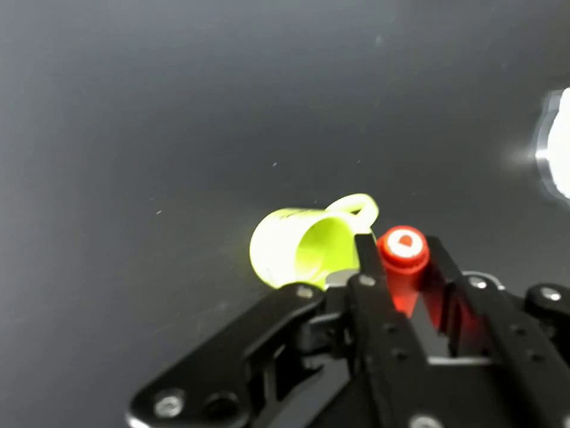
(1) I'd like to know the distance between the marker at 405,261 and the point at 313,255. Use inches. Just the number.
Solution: 10.6
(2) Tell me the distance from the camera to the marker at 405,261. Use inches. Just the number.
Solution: 5.9
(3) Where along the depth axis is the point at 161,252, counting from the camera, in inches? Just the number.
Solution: 15.7
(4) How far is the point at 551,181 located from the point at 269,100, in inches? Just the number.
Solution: 17.5
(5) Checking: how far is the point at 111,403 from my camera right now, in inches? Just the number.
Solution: 15.4
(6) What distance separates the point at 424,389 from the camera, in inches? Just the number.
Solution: 3.0
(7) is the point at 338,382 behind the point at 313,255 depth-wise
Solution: yep
